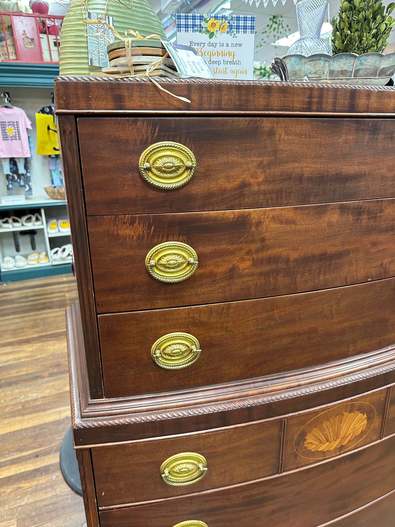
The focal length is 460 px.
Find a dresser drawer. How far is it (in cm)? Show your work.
Pixel: (215, 448)
Edges: (94, 479), (280, 446)
Size in the image = sqrt((280 - 94)^2 + (479 - 446)^2) = 189 px
Real size: about 31.5 cm
Depth = focal length * real size / size in the image = 460 * 31.5 / 189 = 76.7 cm
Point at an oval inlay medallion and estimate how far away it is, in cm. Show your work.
Pixel: (335, 430)
Edges: (296, 450), (375, 410)
Size in the image = sqrt((375 - 296)^2 + (450 - 410)^2) = 89 px
Real size: about 16.6 cm
Depth = focal length * real size / size in the image = 460 * 16.6 / 89 = 85.8 cm
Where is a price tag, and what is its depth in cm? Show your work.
Pixel: (187, 60)
Edges: (161, 41), (212, 78)
Size in the image = sqrt((212 - 161)^2 + (78 - 41)^2) = 63 px
Real size: about 9.1 cm
Depth = focal length * real size / size in the image = 460 * 9.1 / 63 = 66.4 cm
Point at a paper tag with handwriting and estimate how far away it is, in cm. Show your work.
Pixel: (99, 40)
Edges: (99, 14), (99, 67)
Size in the image = 67 - 14 = 53 px
Real size: about 8.9 cm
Depth = focal length * real size / size in the image = 460 * 8.9 / 53 = 77.2 cm
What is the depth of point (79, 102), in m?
0.597
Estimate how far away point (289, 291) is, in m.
0.763
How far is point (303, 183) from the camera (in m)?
0.714
